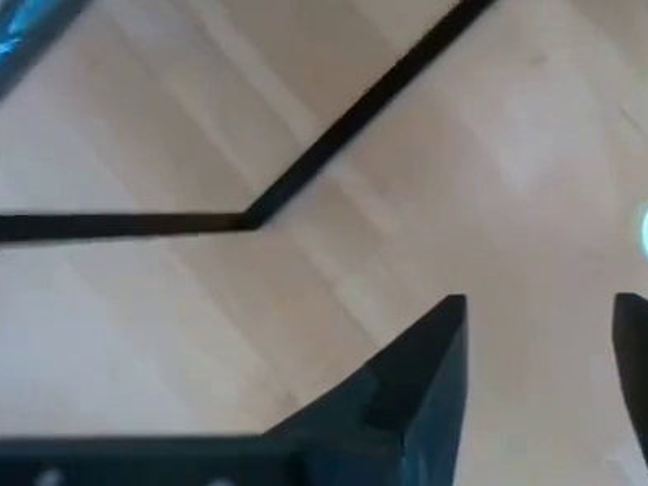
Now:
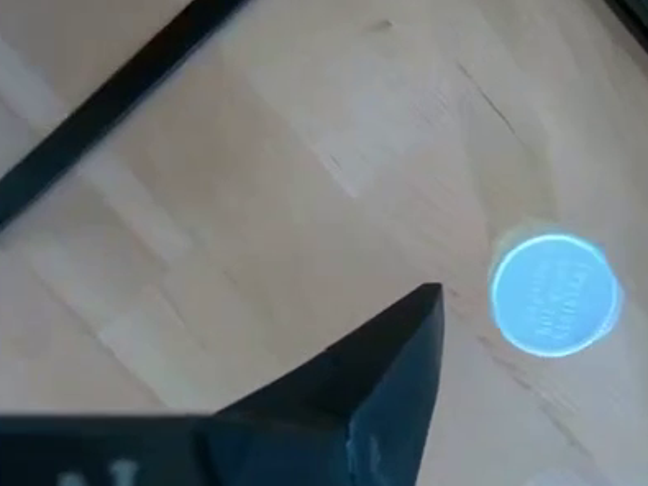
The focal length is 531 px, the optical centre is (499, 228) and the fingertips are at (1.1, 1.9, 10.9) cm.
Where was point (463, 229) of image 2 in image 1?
[604, 209]
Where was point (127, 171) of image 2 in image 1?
[358, 173]
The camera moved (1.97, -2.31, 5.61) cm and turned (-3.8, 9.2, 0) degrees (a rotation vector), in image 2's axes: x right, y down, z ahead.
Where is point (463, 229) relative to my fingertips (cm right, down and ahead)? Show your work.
Match in image 1: (604, 209)
Lens distortion: small
Without the rotation = (604, 209) rotated by (3.8, -9.2, 0) degrees = (518, 174)
Parallax in x = 518 - 463 = 55 px
Pixels from centre = 518 - 499 = 19 px
Depth = (focal length * move right - pixels from centre * move ahead) / parallax = (531 * 1.97 - 19 * 5.61) / 55 = (1046.07 - 106.59) / 55 = 939.48 / 55 = 17.1 cm
Right of the camera = (x - centre x) * depth / focal length = (463 - 499) * 17.1 / 531 = -1.2 cm
Down from the camera = (y - centre y) * depth / focal length = (229 - 228) * 17.1 / 531 = 0.0 cm
Offset = (right, down, depth) - fingertips = (-1.2, 0.0, 17.1) - (1.1, 1.9, 10.9) = (-2.3, -1.9, 6.2) cm
Between the fingers? no
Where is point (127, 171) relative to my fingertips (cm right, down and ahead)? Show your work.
Match in image 1: (358, 173)
Lens distortion: small
Without the rotation = (358, 173) rotated by (3.8, -9.2, 0) degrees = (260, 133)
Parallax in x = 260 - 127 = 133 px
Pixels from centre = 260 - 499 = -239 px
Depth = (focal length * move right - pixels from centre * move ahead) / parallax = (531 * 1.97 - (-239) * 5.61) / 133 = (1046.07 - (-1340.79)) / 133 = 2386.86 / 133 = 17.9 cm
Right of the camera ≈ -12.7 cm
Down from the camera ≈ -1.9 cm
Offset = (right, down, depth) - fingertips = (-12.7, -1.9, 17.9) - (1.1, 1.9, 10.9) = (-13.8, -3.8, 7.0) cm
Between the fingers? no
